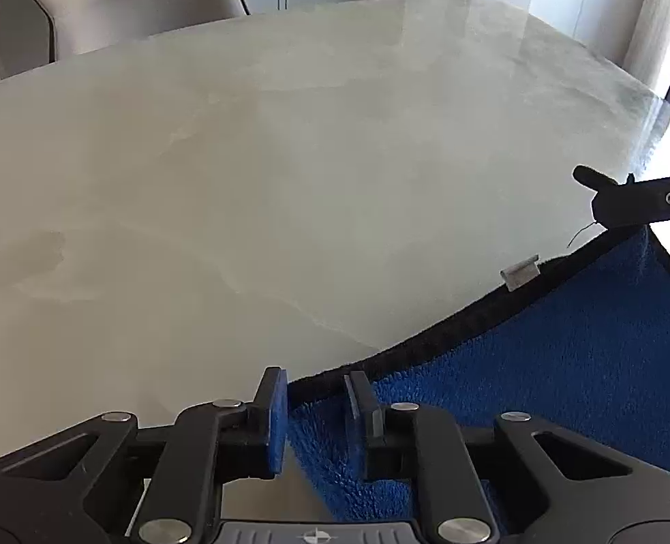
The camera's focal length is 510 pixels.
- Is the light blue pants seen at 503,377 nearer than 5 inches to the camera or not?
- This photo doesn't show any light blue pants.
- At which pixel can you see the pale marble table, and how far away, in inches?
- 175,183, 11 inches
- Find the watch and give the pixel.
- I can't tell, because I don't see any watch.
